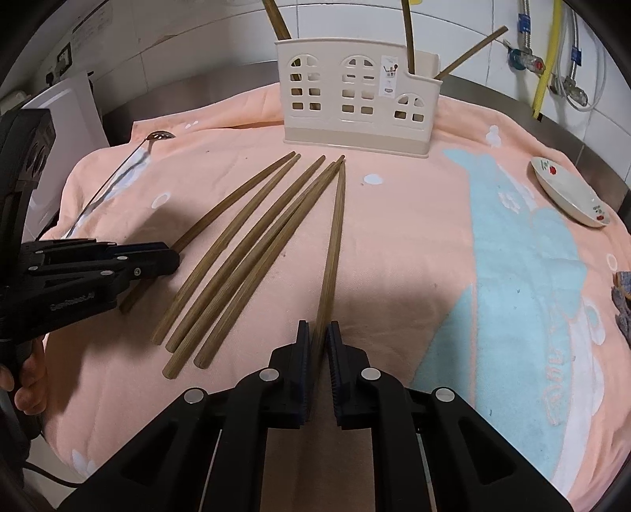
Report the depth value at the spot at x=140, y=383. Answer in cm.
Answer:
About 10.5 cm.
What distance separates the cream utensil holder near x=357, y=99 from the camera (cm)?
Answer:
Somewhere near 22.3 cm.
Which sits further from the lens, the spot at x=373, y=112 or the spot at x=355, y=416?
Answer:
Probably the spot at x=373, y=112.
Tell me how far it is between the spot at x=395, y=90 and the cream utensil holder near x=357, y=99. Answer in cm.
Answer:
About 4.5 cm apart.
How far into the scene is the spot at x=296, y=271, counting from the camera (cm)?
Answer:
The spot at x=296, y=271 sits about 15.5 cm away.
